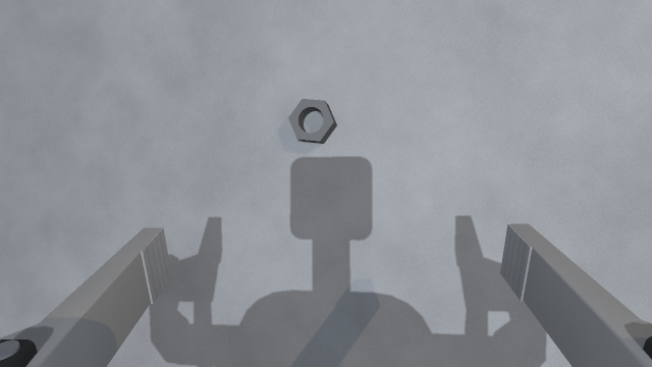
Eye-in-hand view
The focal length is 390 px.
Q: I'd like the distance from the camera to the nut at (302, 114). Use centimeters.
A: About 19 centimeters
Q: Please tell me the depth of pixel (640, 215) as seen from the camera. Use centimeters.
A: About 17 centimeters
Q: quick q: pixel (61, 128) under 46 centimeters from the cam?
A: Yes
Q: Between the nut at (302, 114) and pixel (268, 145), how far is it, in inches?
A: About 1 inch
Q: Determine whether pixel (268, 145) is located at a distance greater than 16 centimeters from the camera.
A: Yes
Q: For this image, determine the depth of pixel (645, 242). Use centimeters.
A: About 17 centimeters
